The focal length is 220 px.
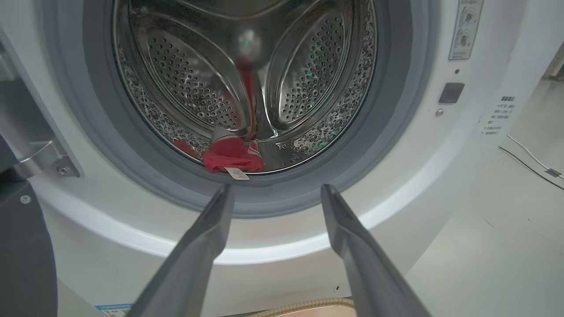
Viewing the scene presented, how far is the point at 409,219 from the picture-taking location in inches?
11.52

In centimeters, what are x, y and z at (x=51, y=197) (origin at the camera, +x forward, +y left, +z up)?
(20.0, 22.7, -3.0)

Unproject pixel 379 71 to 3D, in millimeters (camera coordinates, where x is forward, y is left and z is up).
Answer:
(223, -102, 102)

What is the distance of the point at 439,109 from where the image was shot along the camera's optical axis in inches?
8.07

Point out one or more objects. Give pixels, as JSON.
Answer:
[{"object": "cable", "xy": [532, 156]}]

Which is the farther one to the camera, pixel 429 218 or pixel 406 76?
pixel 429 218

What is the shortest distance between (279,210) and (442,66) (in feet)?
0.715

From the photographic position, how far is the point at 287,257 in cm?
30.3

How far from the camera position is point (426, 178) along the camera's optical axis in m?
0.259

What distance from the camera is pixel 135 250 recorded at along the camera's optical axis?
26.2cm

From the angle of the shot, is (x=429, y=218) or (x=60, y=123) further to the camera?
(x=429, y=218)

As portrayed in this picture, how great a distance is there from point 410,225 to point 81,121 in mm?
395

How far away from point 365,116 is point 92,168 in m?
0.294

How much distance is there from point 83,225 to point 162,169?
0.364 feet

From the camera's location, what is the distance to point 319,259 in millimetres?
317

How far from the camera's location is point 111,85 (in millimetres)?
185

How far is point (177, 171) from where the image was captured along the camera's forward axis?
237 mm

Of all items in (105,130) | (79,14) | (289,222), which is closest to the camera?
(79,14)
